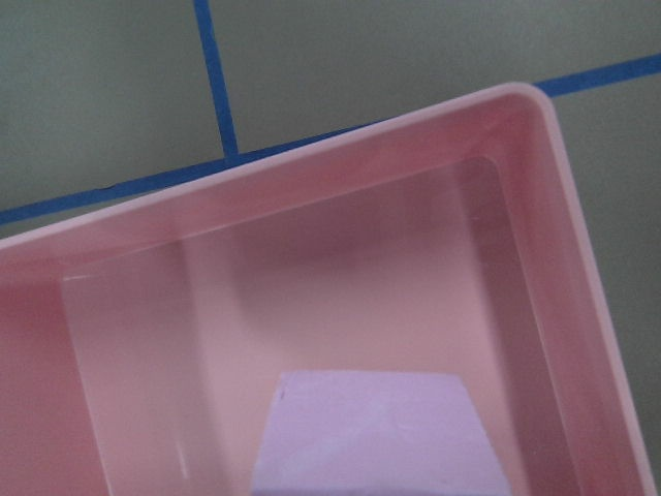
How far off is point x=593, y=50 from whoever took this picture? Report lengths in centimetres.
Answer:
about 25.8 centimetres
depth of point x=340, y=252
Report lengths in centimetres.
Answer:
about 29.2 centimetres
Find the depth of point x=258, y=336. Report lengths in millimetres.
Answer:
about 306 millimetres
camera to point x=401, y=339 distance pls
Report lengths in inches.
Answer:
about 11.2 inches
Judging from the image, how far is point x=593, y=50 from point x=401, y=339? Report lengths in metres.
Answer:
about 0.193 metres
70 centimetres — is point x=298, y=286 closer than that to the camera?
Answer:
yes
